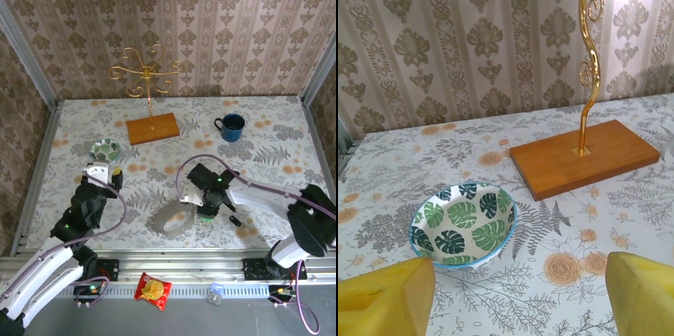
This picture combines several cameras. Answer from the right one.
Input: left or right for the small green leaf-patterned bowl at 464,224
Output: left
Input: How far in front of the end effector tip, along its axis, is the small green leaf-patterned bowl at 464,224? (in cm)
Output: roughly 22 centimetres
